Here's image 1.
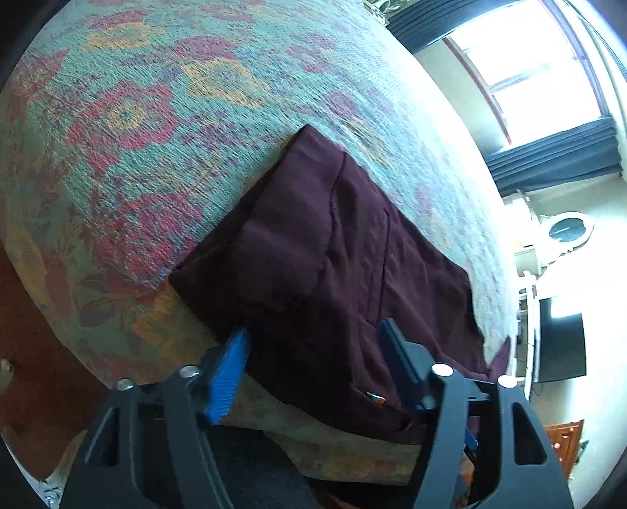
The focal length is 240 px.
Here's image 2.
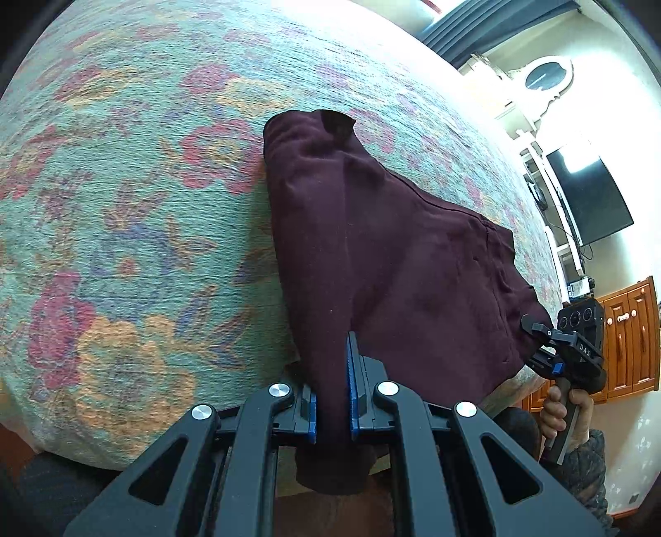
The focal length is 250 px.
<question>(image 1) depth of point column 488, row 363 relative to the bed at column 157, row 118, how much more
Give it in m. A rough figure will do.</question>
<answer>0.30</answer>
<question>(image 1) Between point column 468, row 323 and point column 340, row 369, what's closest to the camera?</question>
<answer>point column 340, row 369</answer>
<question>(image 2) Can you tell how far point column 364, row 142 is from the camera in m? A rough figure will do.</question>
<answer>0.24</answer>
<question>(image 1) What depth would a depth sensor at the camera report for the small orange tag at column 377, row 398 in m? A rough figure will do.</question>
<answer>0.12</answer>
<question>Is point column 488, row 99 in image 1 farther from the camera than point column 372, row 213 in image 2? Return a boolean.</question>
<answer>true</answer>
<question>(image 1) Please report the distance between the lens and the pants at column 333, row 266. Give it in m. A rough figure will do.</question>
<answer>0.13</answer>
